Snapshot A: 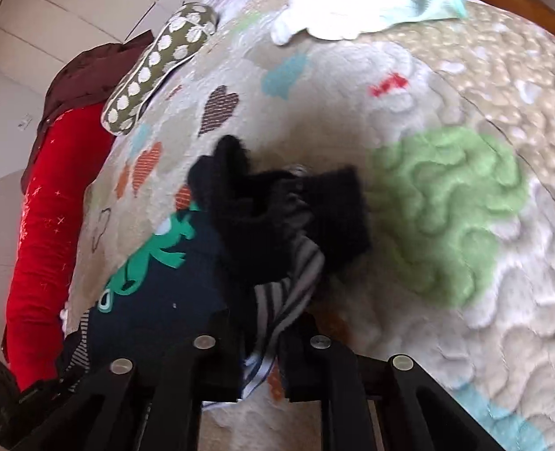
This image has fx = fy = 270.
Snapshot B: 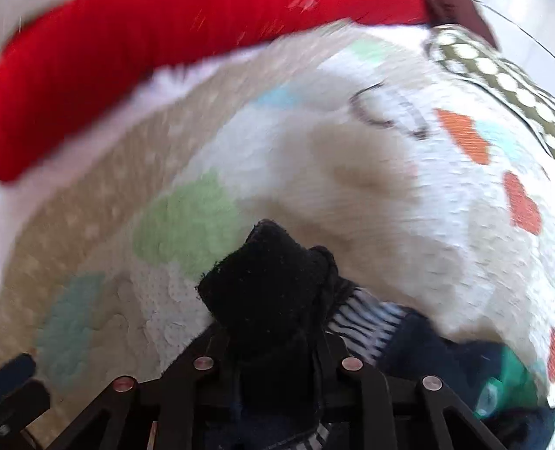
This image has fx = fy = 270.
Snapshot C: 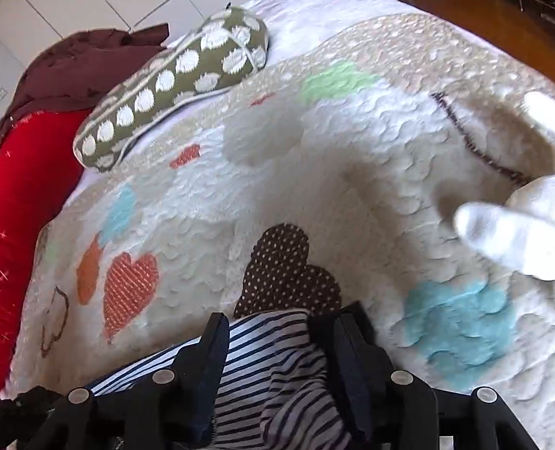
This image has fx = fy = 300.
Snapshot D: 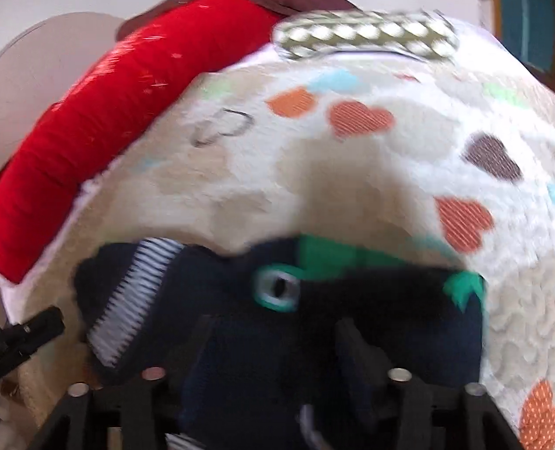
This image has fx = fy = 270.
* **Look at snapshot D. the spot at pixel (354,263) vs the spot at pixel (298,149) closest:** the spot at pixel (354,263)
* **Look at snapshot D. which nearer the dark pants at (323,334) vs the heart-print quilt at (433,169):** the dark pants
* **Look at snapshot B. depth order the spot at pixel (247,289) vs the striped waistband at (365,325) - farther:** the striped waistband at (365,325)
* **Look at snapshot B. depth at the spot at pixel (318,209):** 20.0 cm
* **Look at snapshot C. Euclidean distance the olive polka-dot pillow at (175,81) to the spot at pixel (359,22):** 27.8 cm
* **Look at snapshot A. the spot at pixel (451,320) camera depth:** 9.2 cm
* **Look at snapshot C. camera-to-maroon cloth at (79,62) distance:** 54.8 cm
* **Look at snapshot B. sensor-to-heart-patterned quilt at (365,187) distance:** 21.4 cm
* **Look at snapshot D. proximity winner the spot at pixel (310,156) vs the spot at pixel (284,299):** the spot at pixel (284,299)
